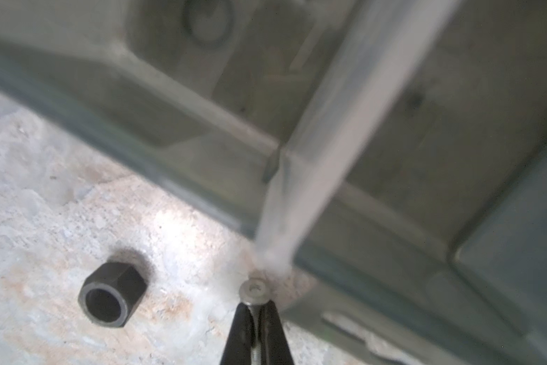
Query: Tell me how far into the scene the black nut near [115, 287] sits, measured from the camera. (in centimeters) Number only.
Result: 9.1
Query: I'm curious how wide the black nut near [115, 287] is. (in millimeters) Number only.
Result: 22
